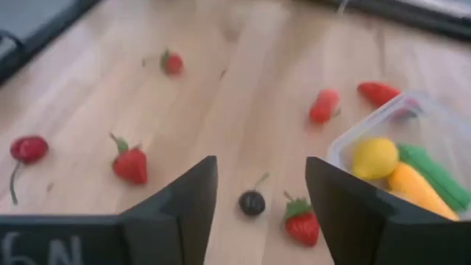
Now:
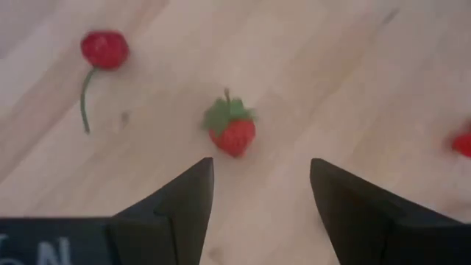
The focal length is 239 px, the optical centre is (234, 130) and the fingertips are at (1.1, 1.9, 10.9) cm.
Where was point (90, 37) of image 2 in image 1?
[16, 142]
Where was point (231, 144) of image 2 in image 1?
[126, 168]
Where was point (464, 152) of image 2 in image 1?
[318, 120]
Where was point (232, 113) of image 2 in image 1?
[121, 147]
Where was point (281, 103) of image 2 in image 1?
[168, 139]
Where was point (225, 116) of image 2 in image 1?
[117, 152]
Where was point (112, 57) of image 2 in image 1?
[33, 151]
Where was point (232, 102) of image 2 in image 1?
[118, 141]
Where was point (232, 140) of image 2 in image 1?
[125, 164]
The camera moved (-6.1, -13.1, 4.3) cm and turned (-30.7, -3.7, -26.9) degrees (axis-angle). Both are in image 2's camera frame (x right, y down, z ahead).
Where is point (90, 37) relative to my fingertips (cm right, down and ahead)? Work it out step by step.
In image 1: (16, 142)
Lens distortion: small
With the camera's turn undone = (16, 142) rotated by (30.7, 3.7, 26.9) degrees = (45, -114)
Shift in y = -114 − 37 = -151 px
Pixels from centre = -114 − 130 = -244 px
Depth = (focal length × move down − pixels from centre × move ahead) / shift = (239 × (-13.1) − (-244) × 4.3) / (-151) = (-3130.9 − (-1049.2)) / (-151) = -2081.7 / (-151) = 13.8 cm
Right of the camera ≈ -8.4 cm
Down from the camera ≈ -5.5 cm
Offset = (right, down, depth) − fingertips = (-8.4, -5.5, 13.8) − (1.1, 1.9, 10.9) = (-9.5, -7.4, 2.9) cm
Is that point where the fingertips would close? no
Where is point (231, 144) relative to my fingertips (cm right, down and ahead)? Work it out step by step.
In image 1: (126, 168)
Lens distortion: small
With the camera's turn undone = (126, 168) rotated by (30.7, 3.7, 26.9) degrees = (158, -16)
Shift in y = -16 − 144 = -160 px
Pixels from centre = -16 − 130 = -146 px
Depth = (focal length × move down − pixels from centre × move ahead) / shift = (239 × (-13.1) − (-146) × 4.3) / (-160) = (-3130.9 − (-627.8)) / (-160) = -2503.1 / (-160) = 15.6 cm
Right of the camera = (x − centre x) × depth / focal length = (231 − 234) × 15.6 / 239 = -0.2 cm
Down from the camera = (y − centre y) × depth / focal length = (144 − 130) × 15.6 / 239 = 0.9 cm
Offset = (right, down, depth) − fingertips = (-0.2, 0.9, 15.6) − (1.1, 1.9, 10.9) = (-1.3, -1.0, 4.7) cm
Is that point where the fingertips would close? no
